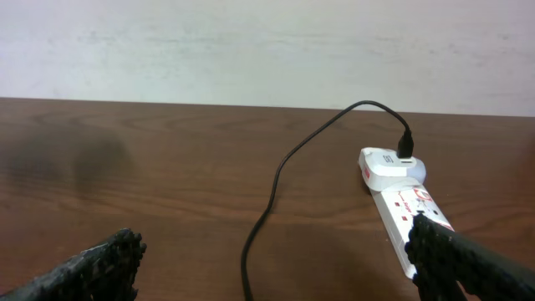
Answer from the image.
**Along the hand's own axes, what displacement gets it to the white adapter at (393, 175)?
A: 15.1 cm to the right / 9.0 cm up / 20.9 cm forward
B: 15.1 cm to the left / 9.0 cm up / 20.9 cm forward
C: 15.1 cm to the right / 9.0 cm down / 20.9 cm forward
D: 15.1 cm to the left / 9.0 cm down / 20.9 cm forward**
C

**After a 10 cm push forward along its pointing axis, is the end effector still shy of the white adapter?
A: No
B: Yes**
B

